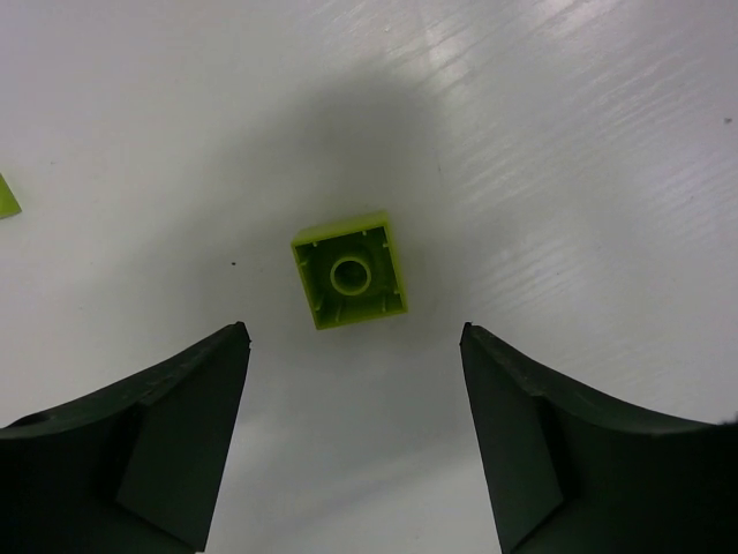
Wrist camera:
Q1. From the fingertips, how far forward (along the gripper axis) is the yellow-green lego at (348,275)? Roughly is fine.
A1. 0.02m.

